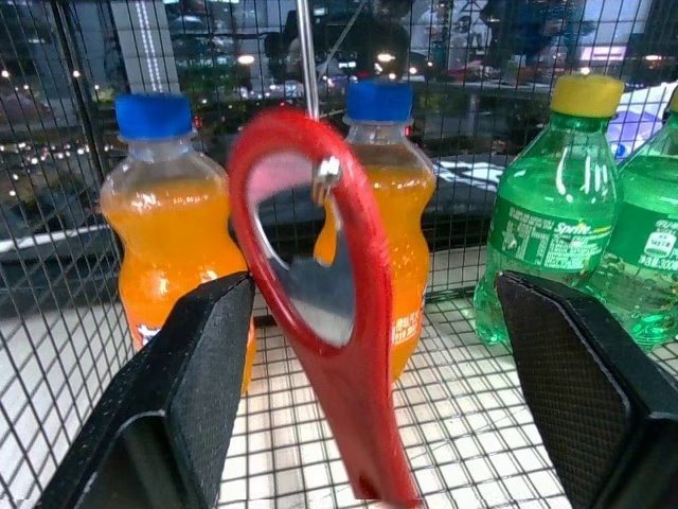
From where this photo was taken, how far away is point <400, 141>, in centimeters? It's roughly 20.0 centimeters from the lens.
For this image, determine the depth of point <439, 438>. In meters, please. 0.220 meters.
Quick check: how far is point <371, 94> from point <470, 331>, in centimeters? That's roughly 18.6 centimeters.
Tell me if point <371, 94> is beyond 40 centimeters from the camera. no
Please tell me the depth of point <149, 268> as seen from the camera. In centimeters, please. Point <149, 268> sits about 19.4 centimeters away.
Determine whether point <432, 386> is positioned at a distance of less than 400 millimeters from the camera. yes
